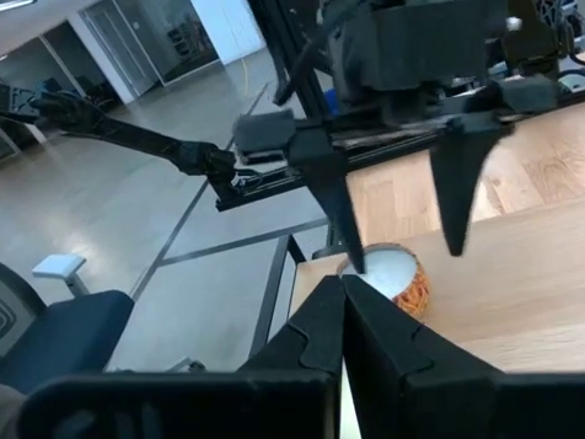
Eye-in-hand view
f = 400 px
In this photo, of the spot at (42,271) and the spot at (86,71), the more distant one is the spot at (86,71).
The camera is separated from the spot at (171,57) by 5.85 metres.
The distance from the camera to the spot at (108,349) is 1.24 metres.
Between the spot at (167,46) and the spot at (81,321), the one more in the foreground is the spot at (81,321).
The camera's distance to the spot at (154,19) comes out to 5.60 metres.
